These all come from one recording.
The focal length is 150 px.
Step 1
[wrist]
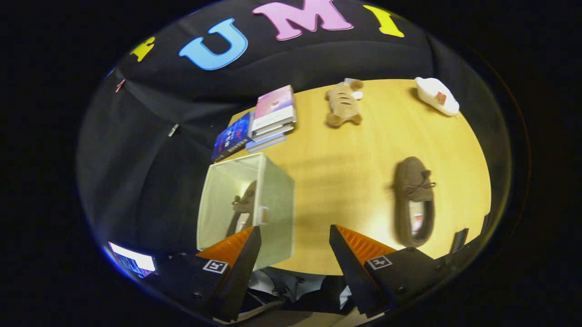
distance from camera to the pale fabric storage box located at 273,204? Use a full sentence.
The camera is separated from the pale fabric storage box located at 273,204 by 309 mm.

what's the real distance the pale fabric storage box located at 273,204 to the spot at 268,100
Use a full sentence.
A straight line from the pale fabric storage box located at 273,204 to the spot at 268,100 would be 486 mm long.

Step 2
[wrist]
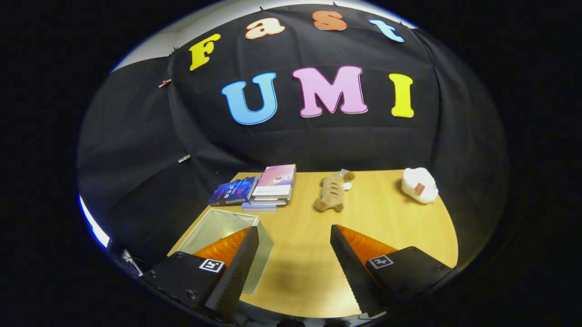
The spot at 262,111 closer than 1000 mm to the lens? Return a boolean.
true

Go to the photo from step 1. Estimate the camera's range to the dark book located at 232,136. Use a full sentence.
The range from the camera to the dark book located at 232,136 is 600 mm.

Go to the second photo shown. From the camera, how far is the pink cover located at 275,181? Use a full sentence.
The camera is separated from the pink cover located at 275,181 by 664 mm.

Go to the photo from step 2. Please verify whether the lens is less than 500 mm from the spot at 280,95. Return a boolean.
false

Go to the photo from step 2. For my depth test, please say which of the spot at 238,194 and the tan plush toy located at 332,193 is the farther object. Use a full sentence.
Ranking the spot at 238,194 and the tan plush toy located at 332,193 by depth, the farther comes out as the spot at 238,194.

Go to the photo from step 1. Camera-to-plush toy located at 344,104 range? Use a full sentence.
The plush toy located at 344,104 sits 415 mm from the camera.

